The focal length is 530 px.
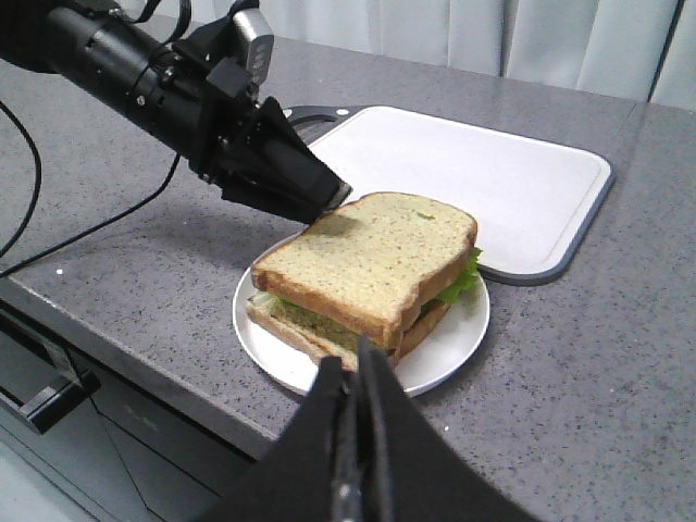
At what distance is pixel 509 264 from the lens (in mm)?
431

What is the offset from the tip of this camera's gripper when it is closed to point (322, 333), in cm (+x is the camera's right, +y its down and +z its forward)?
(-1.8, 2.5, 24.0)

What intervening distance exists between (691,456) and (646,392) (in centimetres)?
4.5

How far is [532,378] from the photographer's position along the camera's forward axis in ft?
1.15

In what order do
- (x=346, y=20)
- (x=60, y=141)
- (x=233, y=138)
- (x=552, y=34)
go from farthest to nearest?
(x=346, y=20) → (x=552, y=34) → (x=60, y=141) → (x=233, y=138)

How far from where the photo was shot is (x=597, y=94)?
716 mm

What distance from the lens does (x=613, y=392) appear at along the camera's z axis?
0.34 meters

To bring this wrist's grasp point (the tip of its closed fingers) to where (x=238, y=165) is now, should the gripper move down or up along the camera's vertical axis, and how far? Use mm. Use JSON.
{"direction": "up", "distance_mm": 85}

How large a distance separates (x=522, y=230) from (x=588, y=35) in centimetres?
37.9

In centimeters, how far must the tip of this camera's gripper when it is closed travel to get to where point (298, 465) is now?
4.5

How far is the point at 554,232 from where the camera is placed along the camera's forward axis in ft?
1.52

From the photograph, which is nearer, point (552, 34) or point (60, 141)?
point (60, 141)

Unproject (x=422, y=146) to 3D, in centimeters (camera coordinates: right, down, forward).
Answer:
(8.7, -11.5, 60.2)

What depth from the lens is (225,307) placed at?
1.352 ft

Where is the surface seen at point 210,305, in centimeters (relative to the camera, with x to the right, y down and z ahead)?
(-10.4, 4.4, 41.5)

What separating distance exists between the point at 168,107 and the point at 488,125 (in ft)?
1.39

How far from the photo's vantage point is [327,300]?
32.1 centimetres

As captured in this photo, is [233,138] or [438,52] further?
[438,52]

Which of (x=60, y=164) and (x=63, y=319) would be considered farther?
(x=60, y=164)

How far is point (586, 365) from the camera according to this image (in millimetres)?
357

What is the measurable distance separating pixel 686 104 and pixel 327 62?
0.50m

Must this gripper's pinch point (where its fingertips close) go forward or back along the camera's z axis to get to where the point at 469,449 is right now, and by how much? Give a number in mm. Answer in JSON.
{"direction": "forward", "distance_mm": 195}

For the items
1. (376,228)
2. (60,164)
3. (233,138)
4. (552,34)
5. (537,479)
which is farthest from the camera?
(552,34)

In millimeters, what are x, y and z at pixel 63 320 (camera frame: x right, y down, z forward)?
(-220, 56, 422)

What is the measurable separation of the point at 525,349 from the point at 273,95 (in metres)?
0.53

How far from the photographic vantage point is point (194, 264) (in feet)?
1.49

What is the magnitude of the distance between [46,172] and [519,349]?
0.52 meters
